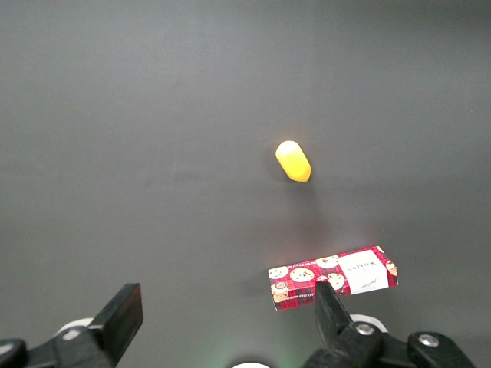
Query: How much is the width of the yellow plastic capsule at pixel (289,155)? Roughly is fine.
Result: ~2in
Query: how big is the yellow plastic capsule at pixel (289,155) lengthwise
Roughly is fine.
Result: ~4in
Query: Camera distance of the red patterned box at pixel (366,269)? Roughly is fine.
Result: ~22in
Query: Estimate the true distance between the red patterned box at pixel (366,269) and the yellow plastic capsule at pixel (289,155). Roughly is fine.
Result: ~10in
